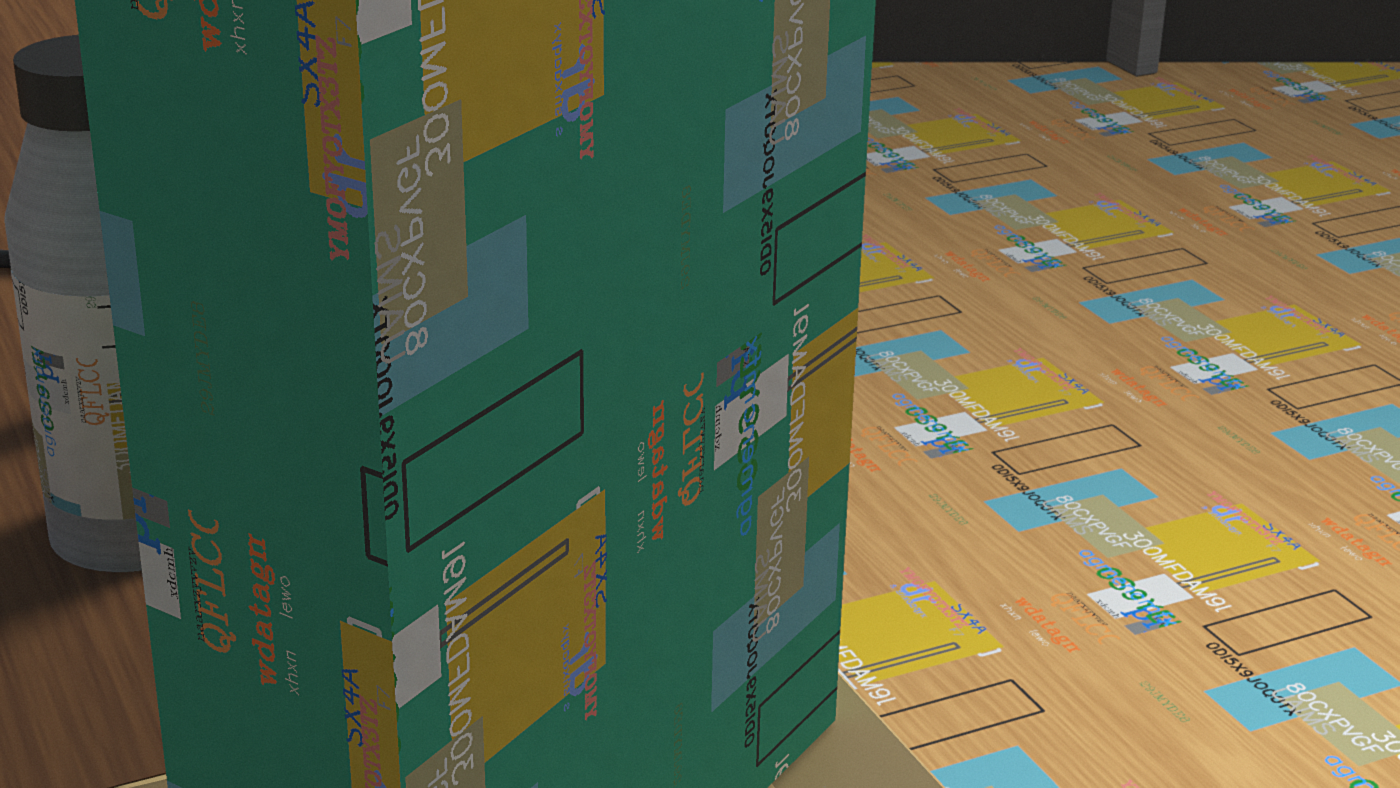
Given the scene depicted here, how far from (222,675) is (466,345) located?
0.08 meters

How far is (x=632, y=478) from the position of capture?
1.247ft

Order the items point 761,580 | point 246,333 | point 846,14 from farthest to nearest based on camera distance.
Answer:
point 761,580
point 846,14
point 246,333

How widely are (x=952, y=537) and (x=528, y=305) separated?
182.3cm

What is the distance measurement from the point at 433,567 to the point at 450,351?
0.115ft

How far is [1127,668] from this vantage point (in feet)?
6.36

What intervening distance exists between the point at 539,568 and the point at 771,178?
0.09 meters

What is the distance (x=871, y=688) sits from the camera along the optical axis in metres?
1.91

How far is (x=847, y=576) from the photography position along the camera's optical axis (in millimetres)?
2067

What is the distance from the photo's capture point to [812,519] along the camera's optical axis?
448mm

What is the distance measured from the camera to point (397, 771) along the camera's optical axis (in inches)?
13.47

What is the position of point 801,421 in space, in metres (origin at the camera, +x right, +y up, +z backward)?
(0.020, -0.005, -0.432)

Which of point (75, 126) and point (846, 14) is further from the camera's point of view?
point (75, 126)

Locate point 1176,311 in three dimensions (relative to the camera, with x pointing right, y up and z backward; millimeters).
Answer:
(570, 99, -2608)

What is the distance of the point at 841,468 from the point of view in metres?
0.45

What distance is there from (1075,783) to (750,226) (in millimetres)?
1472

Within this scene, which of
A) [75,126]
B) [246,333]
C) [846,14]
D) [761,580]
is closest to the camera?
[246,333]

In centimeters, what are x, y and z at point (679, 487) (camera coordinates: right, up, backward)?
(-0.4, -1.7, -39.6)

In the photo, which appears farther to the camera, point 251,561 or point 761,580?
point 761,580

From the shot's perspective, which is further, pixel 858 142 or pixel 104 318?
pixel 104 318

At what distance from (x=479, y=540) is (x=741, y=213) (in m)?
0.08

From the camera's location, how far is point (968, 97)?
3271mm

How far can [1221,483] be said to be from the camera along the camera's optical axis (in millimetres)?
2239
